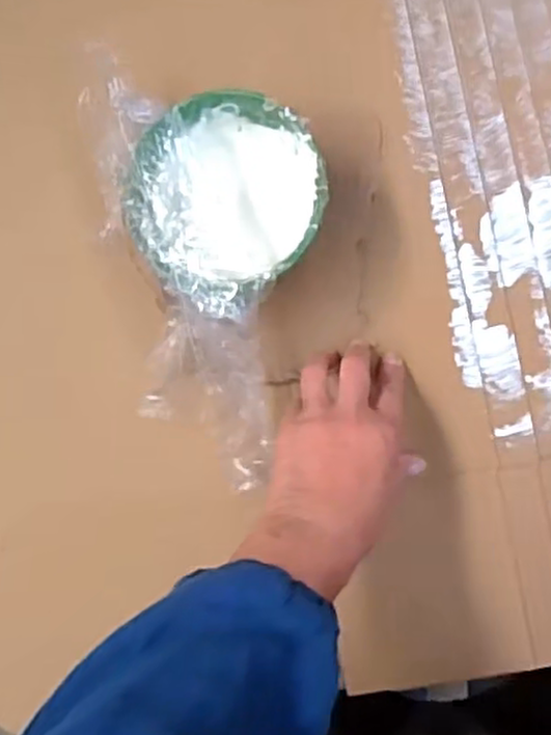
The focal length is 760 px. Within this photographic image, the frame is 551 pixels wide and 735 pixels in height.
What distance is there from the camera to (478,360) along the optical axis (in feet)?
1.729

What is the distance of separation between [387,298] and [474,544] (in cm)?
18.2

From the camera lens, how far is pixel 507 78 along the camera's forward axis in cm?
53.7

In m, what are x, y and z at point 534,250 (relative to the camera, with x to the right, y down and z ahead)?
(0.187, -0.084, 0.525)

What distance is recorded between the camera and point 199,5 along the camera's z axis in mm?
597

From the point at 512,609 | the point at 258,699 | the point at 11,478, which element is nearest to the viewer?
the point at 258,699

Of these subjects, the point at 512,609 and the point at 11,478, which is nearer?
the point at 512,609

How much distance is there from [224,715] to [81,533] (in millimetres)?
434

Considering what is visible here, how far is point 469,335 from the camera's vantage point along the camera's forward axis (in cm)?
52.8

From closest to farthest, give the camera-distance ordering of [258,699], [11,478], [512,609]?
1. [258,699]
2. [512,609]
3. [11,478]

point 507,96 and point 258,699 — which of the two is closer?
point 258,699

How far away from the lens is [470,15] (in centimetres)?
54.5

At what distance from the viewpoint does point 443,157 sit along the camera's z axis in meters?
0.539

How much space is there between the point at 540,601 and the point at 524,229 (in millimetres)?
259

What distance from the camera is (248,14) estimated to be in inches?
23.12

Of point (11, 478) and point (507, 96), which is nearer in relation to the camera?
point (507, 96)

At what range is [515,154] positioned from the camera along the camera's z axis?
0.532 metres

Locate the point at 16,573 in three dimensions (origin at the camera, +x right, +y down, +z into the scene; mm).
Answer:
(-215, 172, 697)

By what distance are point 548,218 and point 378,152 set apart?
0.133m

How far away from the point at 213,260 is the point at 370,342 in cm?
12.7

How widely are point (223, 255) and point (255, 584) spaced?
219 millimetres

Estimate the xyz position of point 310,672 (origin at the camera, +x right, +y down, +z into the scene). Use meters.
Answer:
(0.019, 0.144, 0.376)

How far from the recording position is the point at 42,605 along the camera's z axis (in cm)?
72.1
